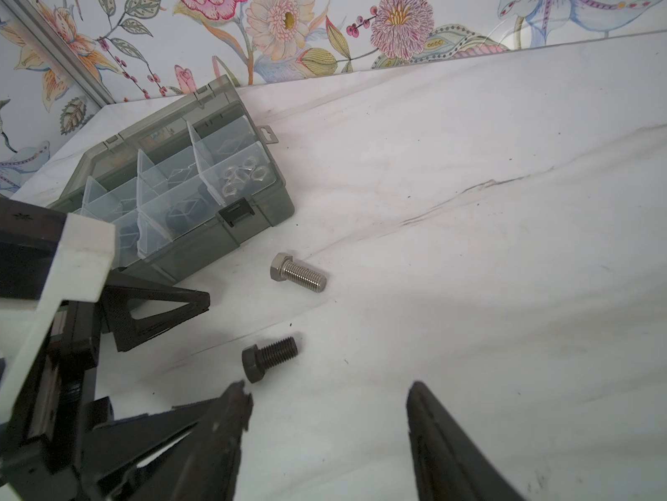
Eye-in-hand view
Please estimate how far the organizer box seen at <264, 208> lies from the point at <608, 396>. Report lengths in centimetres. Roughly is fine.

roughly 28 centimeters

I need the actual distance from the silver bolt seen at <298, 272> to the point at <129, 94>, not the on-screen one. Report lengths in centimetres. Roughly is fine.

72 centimeters

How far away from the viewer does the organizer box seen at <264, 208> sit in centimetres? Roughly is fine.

Maybe 27 centimeters.

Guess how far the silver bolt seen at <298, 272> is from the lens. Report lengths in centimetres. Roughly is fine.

25 centimeters or so.

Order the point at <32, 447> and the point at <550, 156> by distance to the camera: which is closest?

Closer: the point at <32, 447>

